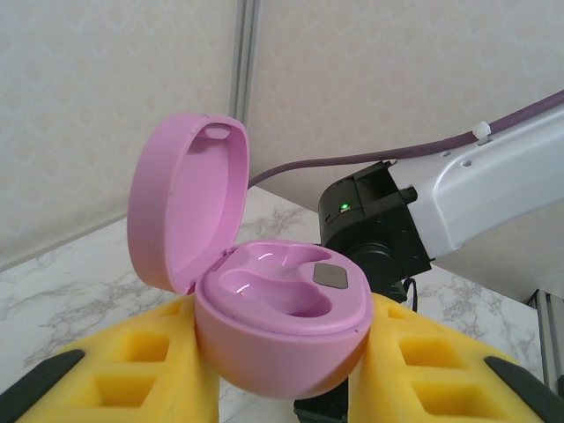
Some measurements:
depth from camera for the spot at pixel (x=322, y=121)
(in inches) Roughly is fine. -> 30 inches
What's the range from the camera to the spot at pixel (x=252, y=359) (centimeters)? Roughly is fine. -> 7 centimeters
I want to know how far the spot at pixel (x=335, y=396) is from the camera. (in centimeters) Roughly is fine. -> 31 centimeters
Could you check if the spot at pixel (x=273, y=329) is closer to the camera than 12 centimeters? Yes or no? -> Yes
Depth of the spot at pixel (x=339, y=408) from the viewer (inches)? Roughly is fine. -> 12 inches
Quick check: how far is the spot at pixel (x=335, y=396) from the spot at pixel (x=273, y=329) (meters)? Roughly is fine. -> 0.29 meters
